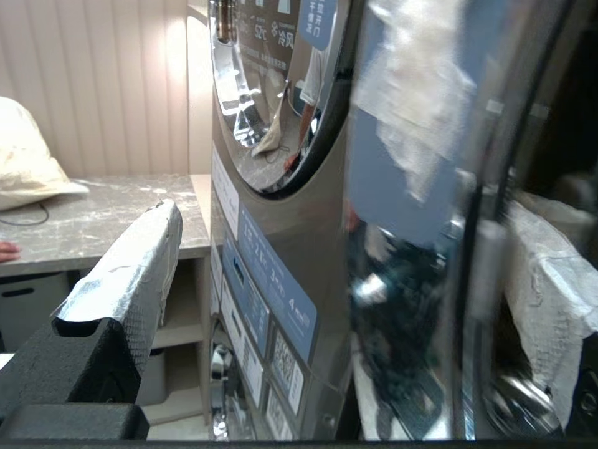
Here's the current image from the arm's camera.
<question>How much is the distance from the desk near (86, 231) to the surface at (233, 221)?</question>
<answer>66.4 cm</answer>
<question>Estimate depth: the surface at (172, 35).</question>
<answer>137.9 cm</answer>
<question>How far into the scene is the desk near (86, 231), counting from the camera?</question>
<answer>118.1 cm</answer>
